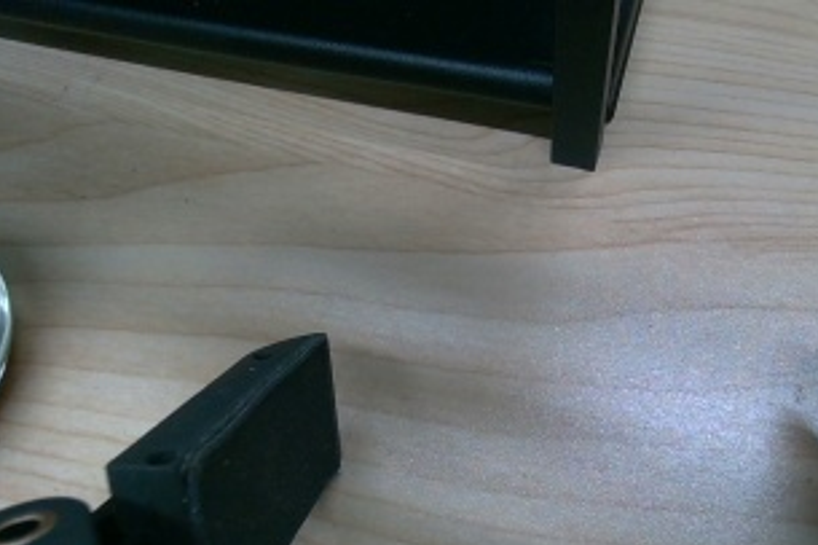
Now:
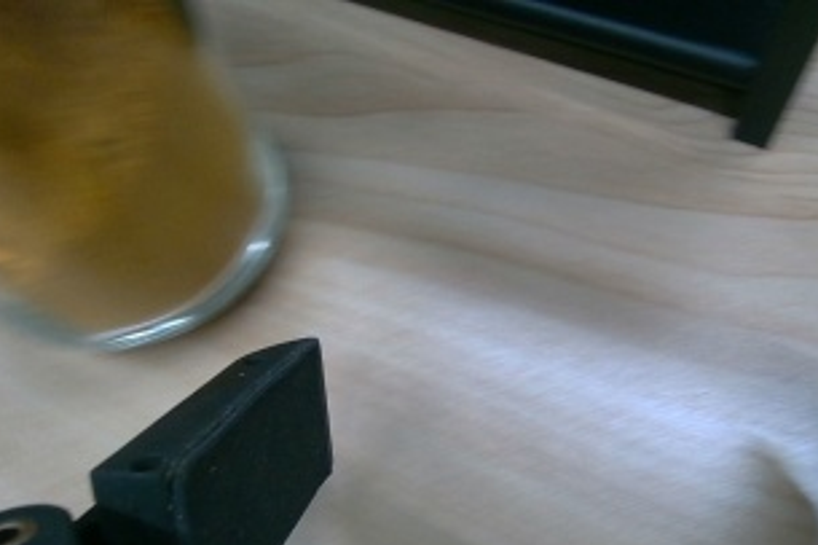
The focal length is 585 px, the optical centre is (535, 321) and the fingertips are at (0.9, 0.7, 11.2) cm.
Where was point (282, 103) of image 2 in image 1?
[32, 187]
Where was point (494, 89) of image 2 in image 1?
[286, 141]
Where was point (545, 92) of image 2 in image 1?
[346, 138]
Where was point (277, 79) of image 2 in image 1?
[26, 158]
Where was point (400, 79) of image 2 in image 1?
[176, 140]
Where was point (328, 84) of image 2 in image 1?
[89, 157]
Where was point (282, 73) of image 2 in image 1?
[33, 150]
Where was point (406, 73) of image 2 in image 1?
[183, 133]
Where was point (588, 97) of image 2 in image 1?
[395, 137]
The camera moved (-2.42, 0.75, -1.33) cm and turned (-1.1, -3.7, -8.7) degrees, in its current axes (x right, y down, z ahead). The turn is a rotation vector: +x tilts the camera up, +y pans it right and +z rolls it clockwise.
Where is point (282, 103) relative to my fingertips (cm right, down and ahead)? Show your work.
Match in image 1: (32, 187)
Lens distortion: small
Without the rotation = (32, 187) rotated by (1.1, 3.7, 8.7) degrees = (117, 114)
Shift in x = 117 - 282 = -165 px
Pixels from centre = 117 - 535 = -418 px
Depth = (focal length · move right - pixels from centre · move ahead) / shift = (585 · (-2.42) - (-418) · (-1.33)) / (-165) = (-1415.7 - 555.94) / (-165) = -1971.64 / (-165) = 11.9 cm
Right of the camera = (x - centre x) · depth / focal length = (282 - 535) · 11.9 / 585 = -5.1 cm
Down from the camera = (y - centre y) · depth / focal length = (103 - 321) · 11.9 / 585 = -4.4 cm
Offset = (right, down, depth) - fingertips = (-5.1, -4.4, 11.9) - (0.9, 0.7, 11.2) = (-6.0, -5.1, 0.7) cm
Is that point where the fingertips would close? no
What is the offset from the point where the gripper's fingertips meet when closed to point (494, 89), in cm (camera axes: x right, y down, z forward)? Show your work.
Match in image 1: (286, 141)
Lens distortion: small
Without the rotation = (286, 141) rotated by (1.1, 3.7, 8.7) degrees = (358, 101)
Shift in x = 358 - 494 = -136 px
Pixels from centre = 358 - 535 = -177 px
Depth = (focal length · move right - pixels from centre · move ahead) / shift = (585 · (-2.42) - (-177) · (-1.33)) / (-136) = (-1415.7 - 235.41) / (-136) = -1651.11 / (-136) = 12.1 cm
Right of the camera = (x - centre x) · depth / focal length = (494 - 535) · 12.1 / 585 = -0.8 cm
Down from the camera = (y - centre y) · depth / focal length = (89 - 321) · 12.1 / 585 = -4.8 cm
Offset = (right, down, depth) - fingertips = (-0.8, -4.8, 12.1) - (0.9, 0.7, 11.2) = (-1.7, -5.5, 0.9) cm
Is that point where the fingertips would close? no
